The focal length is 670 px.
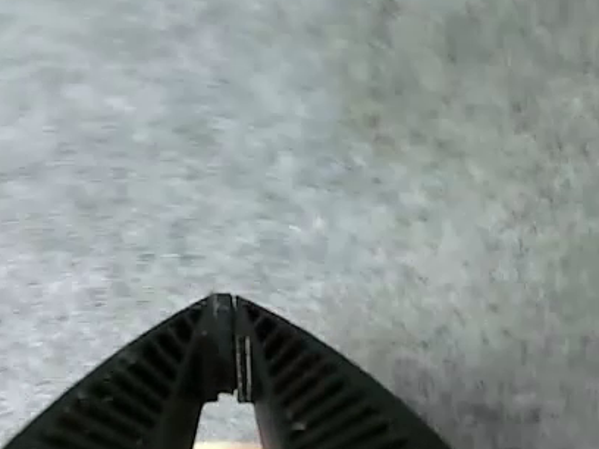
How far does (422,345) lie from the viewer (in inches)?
8.19

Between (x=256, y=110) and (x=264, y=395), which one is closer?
(x=264, y=395)

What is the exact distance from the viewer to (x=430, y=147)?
18.8cm

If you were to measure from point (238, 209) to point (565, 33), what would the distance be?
10.0 cm

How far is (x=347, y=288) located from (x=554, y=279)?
6.0cm

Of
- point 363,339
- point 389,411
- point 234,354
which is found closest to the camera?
point 389,411

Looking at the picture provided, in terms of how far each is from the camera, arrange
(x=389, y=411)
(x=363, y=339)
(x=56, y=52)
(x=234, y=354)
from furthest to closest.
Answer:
(x=363, y=339)
(x=56, y=52)
(x=234, y=354)
(x=389, y=411)

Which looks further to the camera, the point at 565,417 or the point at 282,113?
the point at 565,417

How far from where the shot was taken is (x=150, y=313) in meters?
0.20

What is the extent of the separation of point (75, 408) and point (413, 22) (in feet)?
0.43

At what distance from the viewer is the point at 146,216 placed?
0.19 meters

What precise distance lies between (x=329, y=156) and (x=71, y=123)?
0.07m

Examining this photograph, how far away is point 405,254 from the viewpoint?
0.651ft

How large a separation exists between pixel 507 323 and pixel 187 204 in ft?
0.34

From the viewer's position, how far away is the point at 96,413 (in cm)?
9.6

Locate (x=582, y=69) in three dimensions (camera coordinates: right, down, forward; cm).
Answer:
(7.6, -4.2, 18.4)

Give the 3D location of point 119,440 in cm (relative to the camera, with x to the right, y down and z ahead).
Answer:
(-2.4, 2.9, 9.1)

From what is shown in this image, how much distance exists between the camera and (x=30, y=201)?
18.8cm

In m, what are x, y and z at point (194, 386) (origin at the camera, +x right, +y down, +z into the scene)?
(-0.018, 0.028, 0.114)

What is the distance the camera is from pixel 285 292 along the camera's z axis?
0.20 meters

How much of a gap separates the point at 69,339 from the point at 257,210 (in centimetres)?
7.0

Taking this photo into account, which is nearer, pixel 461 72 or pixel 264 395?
pixel 264 395

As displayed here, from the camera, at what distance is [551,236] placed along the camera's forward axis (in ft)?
0.65
